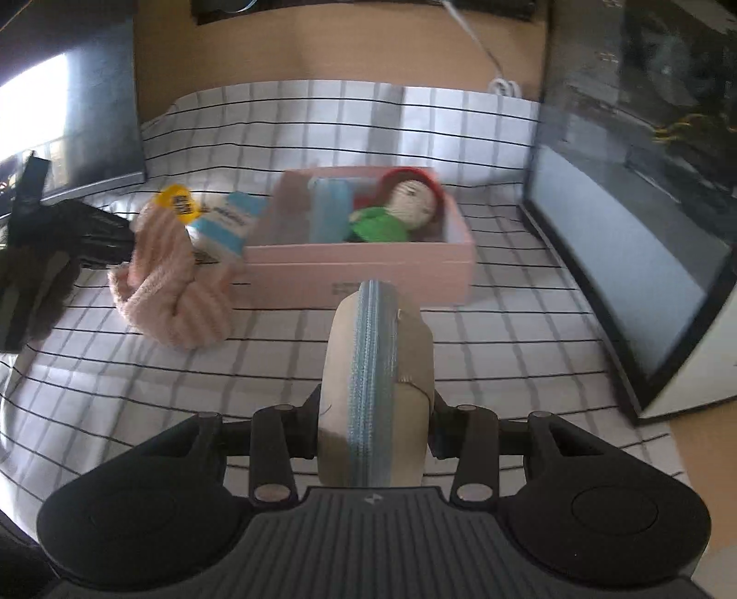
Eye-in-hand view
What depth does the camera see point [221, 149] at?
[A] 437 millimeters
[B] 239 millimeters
A
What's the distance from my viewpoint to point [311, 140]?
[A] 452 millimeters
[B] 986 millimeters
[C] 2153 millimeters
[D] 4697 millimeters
A
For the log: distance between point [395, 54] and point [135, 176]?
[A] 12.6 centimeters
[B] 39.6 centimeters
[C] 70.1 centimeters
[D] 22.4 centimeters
B
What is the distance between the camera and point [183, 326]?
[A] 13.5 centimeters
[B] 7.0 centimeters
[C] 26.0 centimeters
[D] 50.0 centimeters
C
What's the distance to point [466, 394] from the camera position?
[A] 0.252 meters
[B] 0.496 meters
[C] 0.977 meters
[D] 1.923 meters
A
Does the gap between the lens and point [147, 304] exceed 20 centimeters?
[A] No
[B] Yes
B
